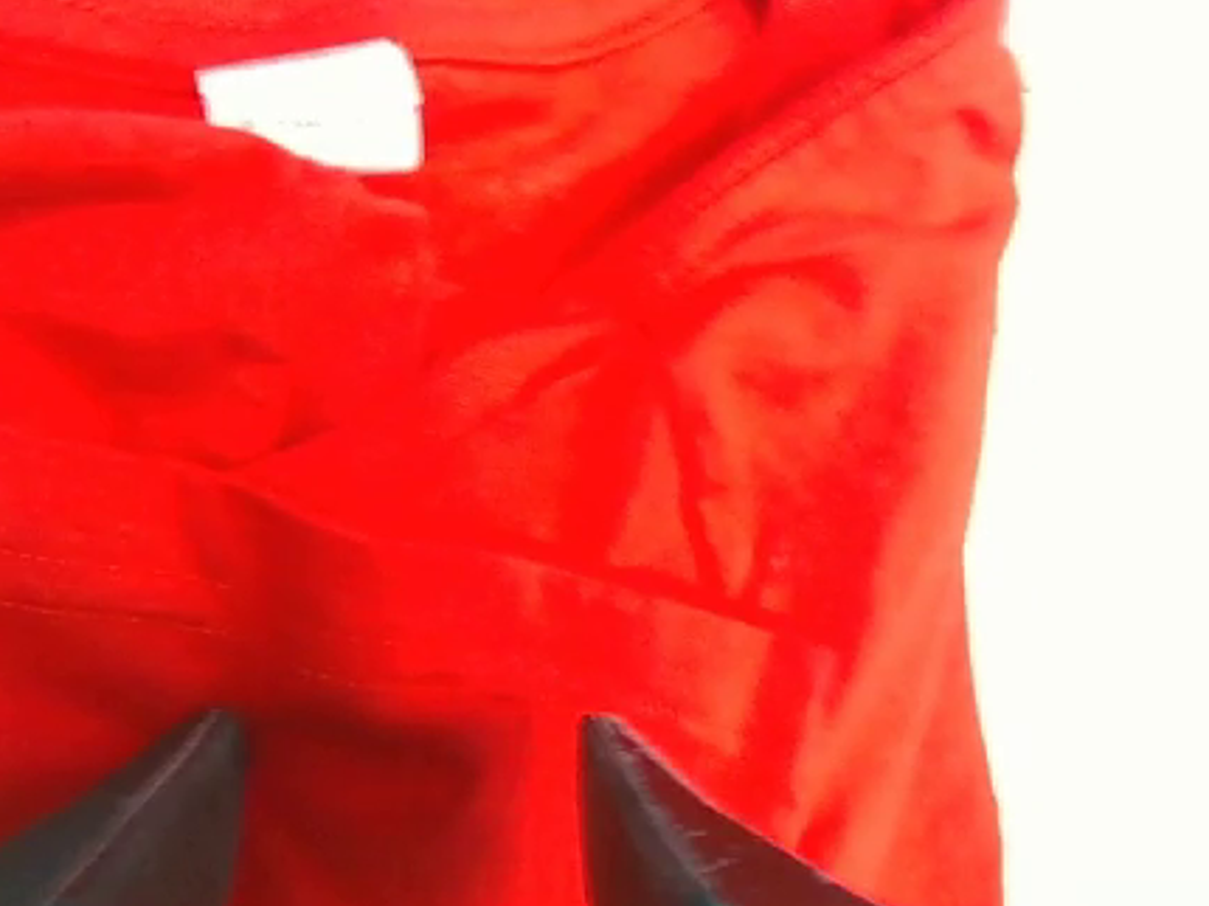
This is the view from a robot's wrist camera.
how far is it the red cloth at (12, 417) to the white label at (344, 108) About 5.8 cm.
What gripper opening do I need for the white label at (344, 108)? About 1.5 cm.
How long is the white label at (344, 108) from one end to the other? About 2.7 cm.
